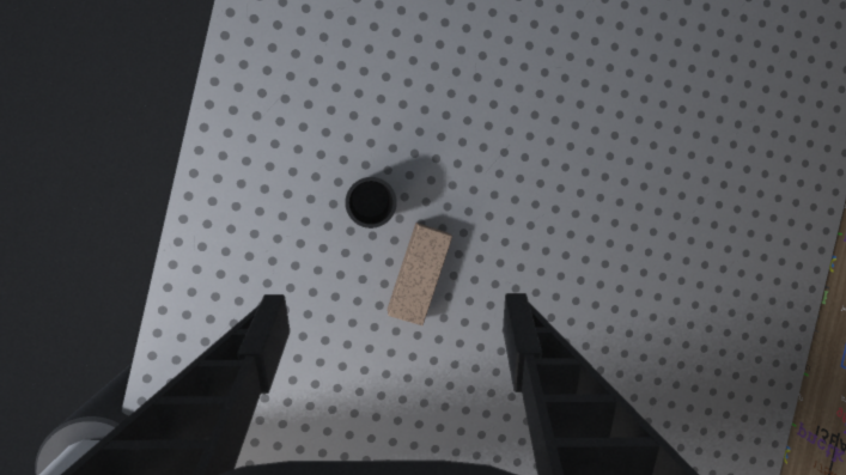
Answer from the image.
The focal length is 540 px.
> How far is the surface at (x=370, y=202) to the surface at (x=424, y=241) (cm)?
about 6.5 cm
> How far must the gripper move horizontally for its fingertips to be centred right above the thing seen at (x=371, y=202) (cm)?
about 0.9 cm
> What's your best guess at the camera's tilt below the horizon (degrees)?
about 80°
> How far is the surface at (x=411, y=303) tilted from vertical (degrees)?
about 90°
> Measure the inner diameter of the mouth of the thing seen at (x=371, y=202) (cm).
about 3.8 cm
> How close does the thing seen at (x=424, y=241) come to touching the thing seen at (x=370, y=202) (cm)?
about 2.8 cm
